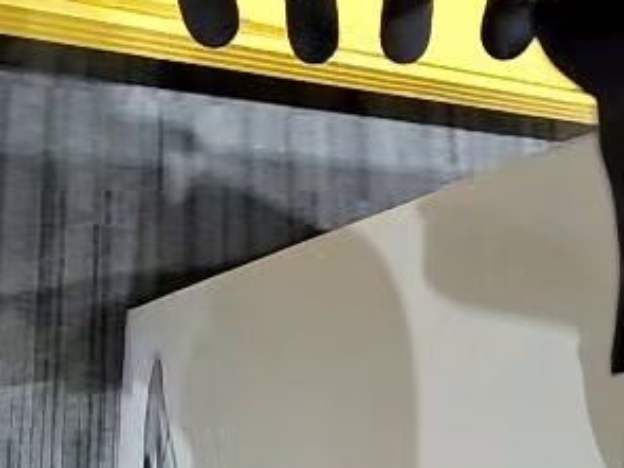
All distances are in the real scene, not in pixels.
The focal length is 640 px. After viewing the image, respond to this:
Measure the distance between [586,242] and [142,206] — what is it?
521 mm

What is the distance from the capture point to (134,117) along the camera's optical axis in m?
0.610

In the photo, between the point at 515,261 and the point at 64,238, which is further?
the point at 64,238

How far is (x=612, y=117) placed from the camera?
0.059 meters

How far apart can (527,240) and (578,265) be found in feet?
0.049

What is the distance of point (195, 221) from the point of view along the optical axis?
0.608 meters

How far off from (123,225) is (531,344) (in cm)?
51.3

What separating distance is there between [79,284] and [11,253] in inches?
2.28

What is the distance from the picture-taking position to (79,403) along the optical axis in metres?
0.565

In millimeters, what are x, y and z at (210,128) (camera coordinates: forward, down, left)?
(629, -103, 96)

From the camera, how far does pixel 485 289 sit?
135mm

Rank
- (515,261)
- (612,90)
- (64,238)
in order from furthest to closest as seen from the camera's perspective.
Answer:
(64,238) → (515,261) → (612,90)

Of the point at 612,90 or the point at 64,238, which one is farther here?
the point at 64,238

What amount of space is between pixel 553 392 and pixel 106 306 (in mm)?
511

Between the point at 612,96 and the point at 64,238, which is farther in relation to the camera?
the point at 64,238

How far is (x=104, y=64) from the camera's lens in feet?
1.998

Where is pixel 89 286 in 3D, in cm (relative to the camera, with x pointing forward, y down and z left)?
(57.7, 4.4, 18.6)

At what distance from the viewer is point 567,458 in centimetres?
11.3

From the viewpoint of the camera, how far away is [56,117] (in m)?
0.591

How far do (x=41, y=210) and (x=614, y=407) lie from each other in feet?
1.803

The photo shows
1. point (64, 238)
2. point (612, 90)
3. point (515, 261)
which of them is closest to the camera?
point (612, 90)

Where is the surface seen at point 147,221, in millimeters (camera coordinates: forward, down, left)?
(597, -12, 145)

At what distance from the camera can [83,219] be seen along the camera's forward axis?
0.583 meters
